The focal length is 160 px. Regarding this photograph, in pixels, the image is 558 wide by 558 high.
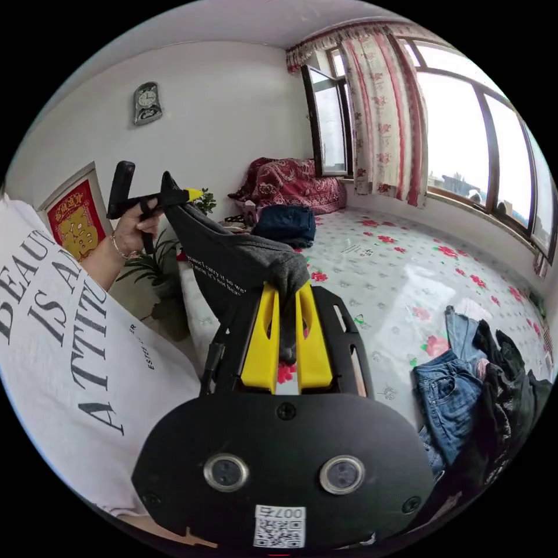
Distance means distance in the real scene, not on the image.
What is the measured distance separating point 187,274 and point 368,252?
1.111 metres

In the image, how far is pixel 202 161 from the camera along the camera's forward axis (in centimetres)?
130.5

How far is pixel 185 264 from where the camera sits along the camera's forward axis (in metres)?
1.026

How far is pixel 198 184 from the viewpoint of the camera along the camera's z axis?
139.6cm

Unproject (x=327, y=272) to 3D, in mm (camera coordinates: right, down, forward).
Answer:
(235, -32, 783)

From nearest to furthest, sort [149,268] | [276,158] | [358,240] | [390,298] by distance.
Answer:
[390,298], [358,240], [149,268], [276,158]

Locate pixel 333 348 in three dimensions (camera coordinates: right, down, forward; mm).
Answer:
(25, 31, 68)

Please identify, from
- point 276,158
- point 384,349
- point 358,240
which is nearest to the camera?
point 384,349

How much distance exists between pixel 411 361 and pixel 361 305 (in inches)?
10.93

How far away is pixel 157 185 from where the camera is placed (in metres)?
1.179

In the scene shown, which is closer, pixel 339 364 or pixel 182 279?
pixel 339 364

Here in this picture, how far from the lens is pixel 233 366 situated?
62mm

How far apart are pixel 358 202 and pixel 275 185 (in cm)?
102.9

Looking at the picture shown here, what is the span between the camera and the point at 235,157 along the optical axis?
1.444m

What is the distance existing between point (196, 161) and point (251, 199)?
2.322ft

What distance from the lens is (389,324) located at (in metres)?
0.484

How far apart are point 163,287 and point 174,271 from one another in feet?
0.739

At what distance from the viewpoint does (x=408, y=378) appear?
318 millimetres

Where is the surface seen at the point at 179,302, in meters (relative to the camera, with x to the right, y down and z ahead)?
(-1.053, 0.240, 1.538)

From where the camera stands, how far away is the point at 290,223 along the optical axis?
3.247 ft

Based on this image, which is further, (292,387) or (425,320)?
(425,320)

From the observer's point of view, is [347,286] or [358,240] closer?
[347,286]

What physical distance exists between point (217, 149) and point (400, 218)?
6.646 feet
